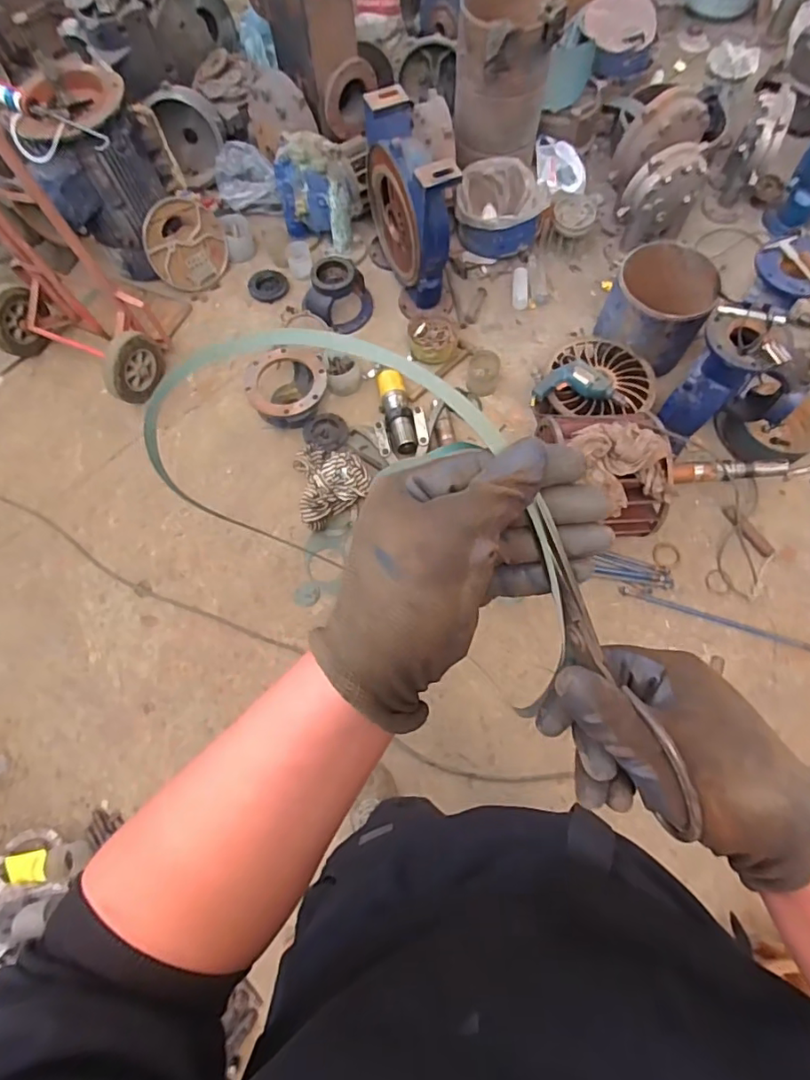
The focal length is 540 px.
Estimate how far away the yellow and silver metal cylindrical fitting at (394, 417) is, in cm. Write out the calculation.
Edges: (385, 368), (408, 456)
Real span ~ 28.7 cm
Span in pixels = sqrt((408 - 385)**2 + (456 - 368)**2) = 91 px
Depth = focal length * real span / span in pixels = 540 * 28.7 / 91 = 170.3 cm
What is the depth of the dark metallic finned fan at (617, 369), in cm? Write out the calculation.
Edges: (548, 371), (653, 371)
Real span ~ 31.8 cm
Span in pixels = 653 - 548 = 105 px
Depth = focal length * real span / span in pixels = 540 * 31.8 / 105 = 163.5 cm
